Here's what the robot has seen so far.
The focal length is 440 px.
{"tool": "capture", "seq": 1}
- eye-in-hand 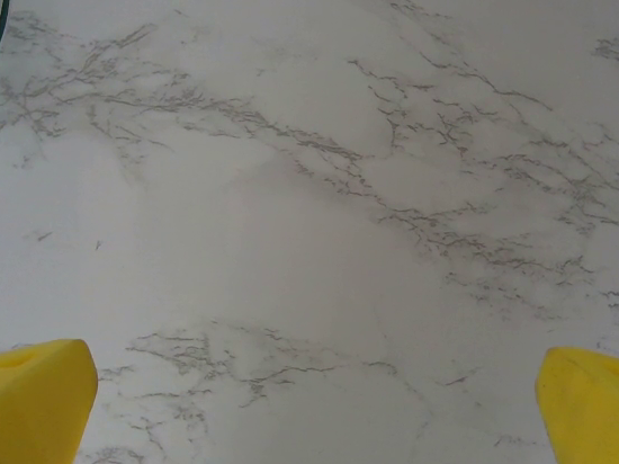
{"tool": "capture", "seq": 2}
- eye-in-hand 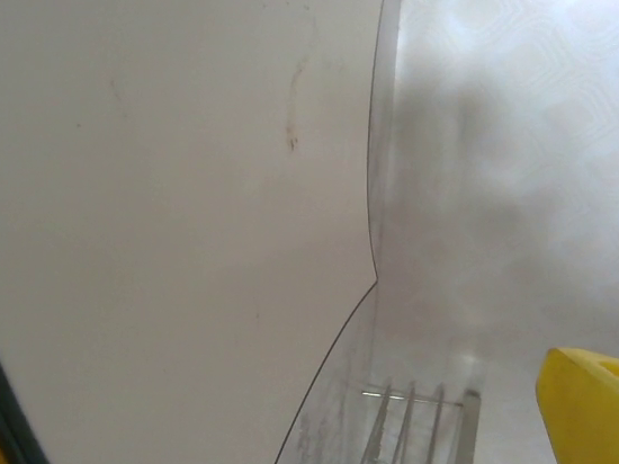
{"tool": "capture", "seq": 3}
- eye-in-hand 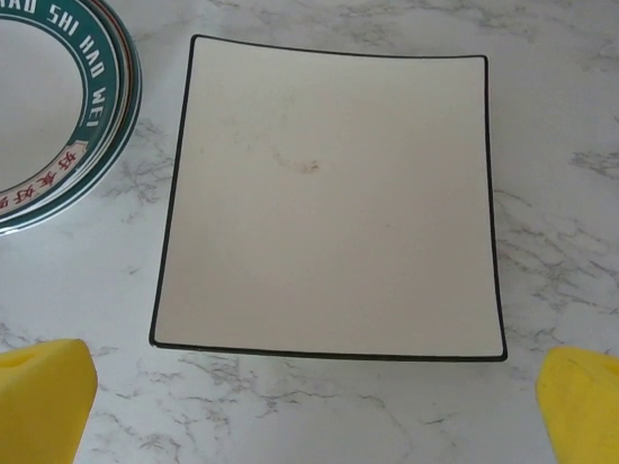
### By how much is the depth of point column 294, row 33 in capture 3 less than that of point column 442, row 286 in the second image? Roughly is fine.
5 cm.

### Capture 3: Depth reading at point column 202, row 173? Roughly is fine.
31 cm.

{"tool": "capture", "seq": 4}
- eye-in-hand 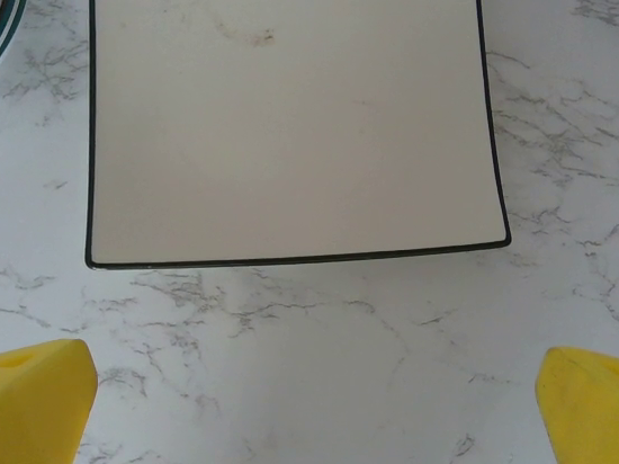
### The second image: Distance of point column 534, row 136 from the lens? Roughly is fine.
31 cm.

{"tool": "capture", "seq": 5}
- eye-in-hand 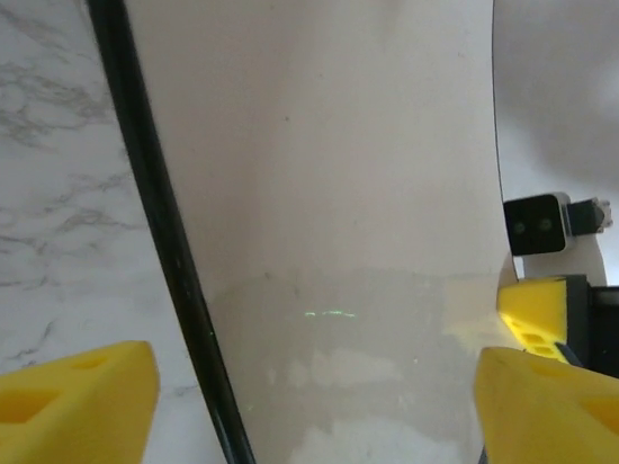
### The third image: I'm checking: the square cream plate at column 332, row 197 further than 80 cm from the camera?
No.

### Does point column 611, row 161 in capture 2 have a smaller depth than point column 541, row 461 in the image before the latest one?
No.

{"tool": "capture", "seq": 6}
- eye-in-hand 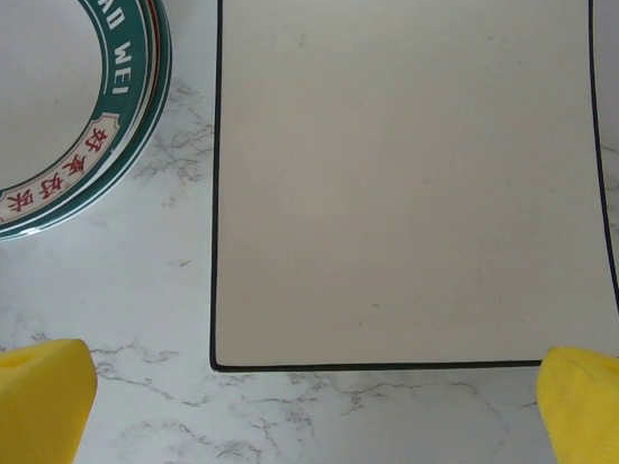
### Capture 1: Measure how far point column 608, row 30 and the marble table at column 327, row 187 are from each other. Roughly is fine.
20 cm.

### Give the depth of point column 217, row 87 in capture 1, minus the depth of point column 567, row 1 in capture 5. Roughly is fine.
-36 cm.

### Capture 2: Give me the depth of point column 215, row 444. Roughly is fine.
18 cm.

